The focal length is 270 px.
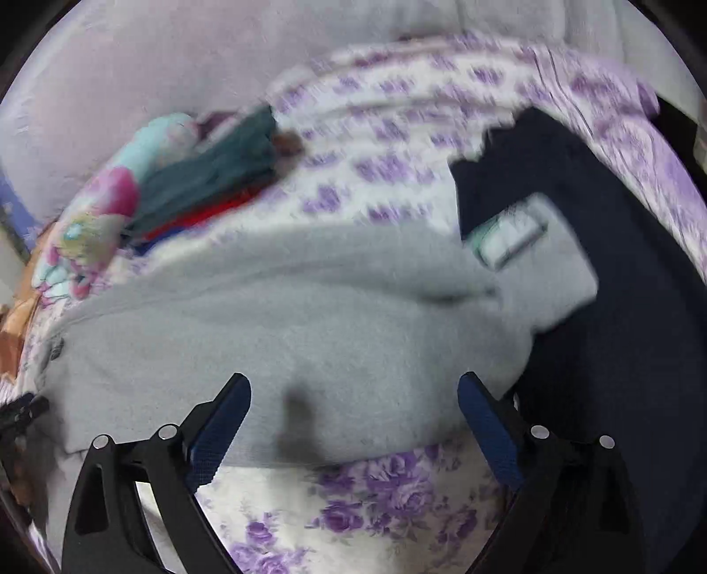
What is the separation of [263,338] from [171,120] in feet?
1.90

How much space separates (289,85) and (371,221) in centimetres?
35.8

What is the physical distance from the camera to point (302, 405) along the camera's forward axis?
0.13 meters

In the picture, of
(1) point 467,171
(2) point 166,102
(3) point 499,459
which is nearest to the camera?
(3) point 499,459

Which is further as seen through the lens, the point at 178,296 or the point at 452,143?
the point at 452,143

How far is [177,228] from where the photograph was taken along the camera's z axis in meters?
0.27

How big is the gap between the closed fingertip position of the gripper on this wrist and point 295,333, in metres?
0.05

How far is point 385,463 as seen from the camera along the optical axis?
110 millimetres

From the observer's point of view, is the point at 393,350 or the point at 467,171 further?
the point at 467,171

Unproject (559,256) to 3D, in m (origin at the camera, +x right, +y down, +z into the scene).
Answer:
(0.113, -0.024, 0.119)

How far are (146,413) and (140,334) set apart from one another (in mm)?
80

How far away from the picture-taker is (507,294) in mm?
134

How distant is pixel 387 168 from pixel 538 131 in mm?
151

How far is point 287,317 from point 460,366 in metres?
0.10

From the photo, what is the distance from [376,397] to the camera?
12.8cm

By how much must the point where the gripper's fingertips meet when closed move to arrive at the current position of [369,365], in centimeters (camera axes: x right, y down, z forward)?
(0.7, -0.3, 0.9)

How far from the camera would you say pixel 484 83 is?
260 mm

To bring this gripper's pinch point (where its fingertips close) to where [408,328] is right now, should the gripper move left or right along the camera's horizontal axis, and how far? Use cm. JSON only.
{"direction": "right", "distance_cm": 2.8}

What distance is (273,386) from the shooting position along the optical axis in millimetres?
140

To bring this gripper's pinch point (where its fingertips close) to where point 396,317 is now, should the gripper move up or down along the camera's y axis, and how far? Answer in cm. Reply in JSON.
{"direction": "up", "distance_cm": 2.7}

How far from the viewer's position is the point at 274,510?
98 mm

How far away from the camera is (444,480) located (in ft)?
0.33

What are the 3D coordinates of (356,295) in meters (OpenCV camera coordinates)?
(0.002, -0.003, 0.164)

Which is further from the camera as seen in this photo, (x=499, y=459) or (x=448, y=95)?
(x=448, y=95)

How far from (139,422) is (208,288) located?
12.4cm

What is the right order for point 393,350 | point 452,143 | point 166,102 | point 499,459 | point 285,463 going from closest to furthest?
point 499,459 < point 285,463 < point 393,350 < point 452,143 < point 166,102

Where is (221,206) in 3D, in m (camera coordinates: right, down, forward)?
(-0.151, -0.106, 0.271)
